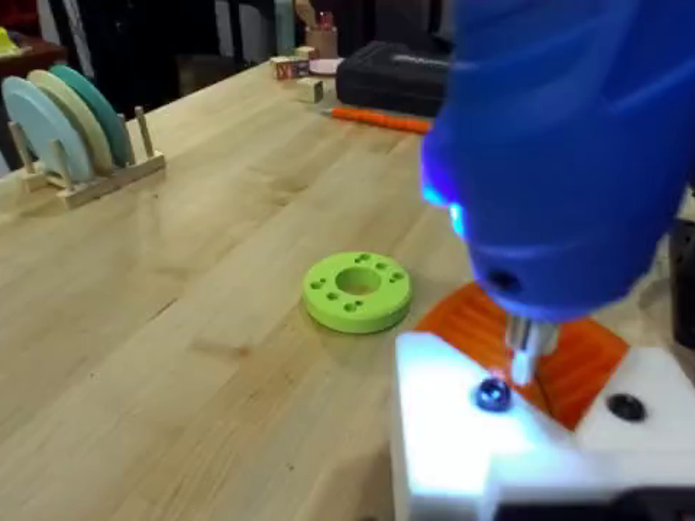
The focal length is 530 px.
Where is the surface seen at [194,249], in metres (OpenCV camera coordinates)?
(-0.142, -0.010, 0.500)

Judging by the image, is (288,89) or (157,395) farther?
(288,89)

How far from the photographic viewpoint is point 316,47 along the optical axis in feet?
3.234

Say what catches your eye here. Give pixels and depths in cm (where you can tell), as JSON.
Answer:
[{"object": "desk", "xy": [132, 319], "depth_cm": 42.3}, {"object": "screwdriver", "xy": [581, 145], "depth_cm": 9.9}, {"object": "disc", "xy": [358, 291], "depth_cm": 44.6}, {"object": "screw", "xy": [493, 397]}, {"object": "holder", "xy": [523, 433]}]

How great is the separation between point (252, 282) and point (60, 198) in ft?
0.794

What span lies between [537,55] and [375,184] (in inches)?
20.29

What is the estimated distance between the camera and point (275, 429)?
1.111 feet

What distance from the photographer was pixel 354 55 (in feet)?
2.732

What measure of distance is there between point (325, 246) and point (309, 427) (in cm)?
20.7

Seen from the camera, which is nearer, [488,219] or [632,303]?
[488,219]

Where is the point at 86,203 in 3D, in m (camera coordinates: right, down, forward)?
(-0.273, -0.060, 0.568)

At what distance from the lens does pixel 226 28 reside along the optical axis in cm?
232.3

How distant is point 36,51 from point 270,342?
138.8 cm

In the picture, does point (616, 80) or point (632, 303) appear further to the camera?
point (632, 303)

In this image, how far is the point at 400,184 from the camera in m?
0.612

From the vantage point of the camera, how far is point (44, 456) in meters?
0.323

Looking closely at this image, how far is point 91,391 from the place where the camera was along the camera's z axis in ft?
1.191

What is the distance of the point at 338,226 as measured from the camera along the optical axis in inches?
21.10
